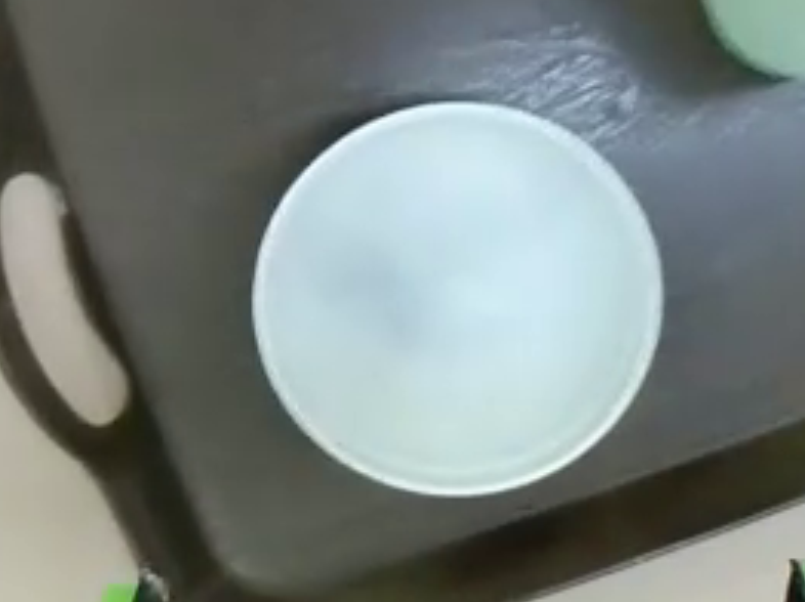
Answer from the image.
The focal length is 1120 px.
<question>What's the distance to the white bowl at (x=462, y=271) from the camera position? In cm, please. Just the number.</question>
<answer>36</answer>
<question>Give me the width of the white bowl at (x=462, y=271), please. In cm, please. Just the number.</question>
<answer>13</answer>
